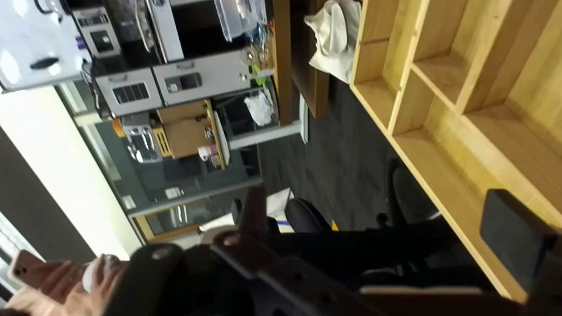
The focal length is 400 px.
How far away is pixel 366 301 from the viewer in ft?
0.270

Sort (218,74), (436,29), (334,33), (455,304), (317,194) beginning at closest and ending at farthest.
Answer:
1. (455,304)
2. (436,29)
3. (334,33)
4. (218,74)
5. (317,194)

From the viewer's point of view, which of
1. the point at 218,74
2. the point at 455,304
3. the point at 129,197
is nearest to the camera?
the point at 455,304

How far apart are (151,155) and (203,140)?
310 millimetres

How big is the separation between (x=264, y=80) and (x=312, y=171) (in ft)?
3.678

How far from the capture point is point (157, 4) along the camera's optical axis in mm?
1739

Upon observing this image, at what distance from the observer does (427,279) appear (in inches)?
39.84

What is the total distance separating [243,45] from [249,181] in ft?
10.213

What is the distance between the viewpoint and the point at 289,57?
1910 millimetres

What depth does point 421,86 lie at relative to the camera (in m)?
0.324

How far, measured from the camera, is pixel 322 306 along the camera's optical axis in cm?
8.2

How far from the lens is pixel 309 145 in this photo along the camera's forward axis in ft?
9.640

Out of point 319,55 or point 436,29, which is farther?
point 319,55

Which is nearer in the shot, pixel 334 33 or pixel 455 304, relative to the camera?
pixel 455 304

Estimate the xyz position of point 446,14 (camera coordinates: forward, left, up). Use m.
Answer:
(0.280, -0.120, 0.104)

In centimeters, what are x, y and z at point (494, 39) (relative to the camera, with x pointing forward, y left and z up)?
(22.0, -12.2, 6.8)

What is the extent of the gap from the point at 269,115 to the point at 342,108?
40.5 centimetres

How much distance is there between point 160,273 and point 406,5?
0.327m

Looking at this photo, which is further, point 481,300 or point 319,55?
point 319,55

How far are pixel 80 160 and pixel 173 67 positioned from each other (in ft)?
6.343

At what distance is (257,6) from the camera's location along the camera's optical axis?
5.647ft

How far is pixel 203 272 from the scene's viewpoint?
0.113 metres

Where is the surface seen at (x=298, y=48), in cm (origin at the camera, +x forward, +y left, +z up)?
(214.8, -9.5, 59.6)
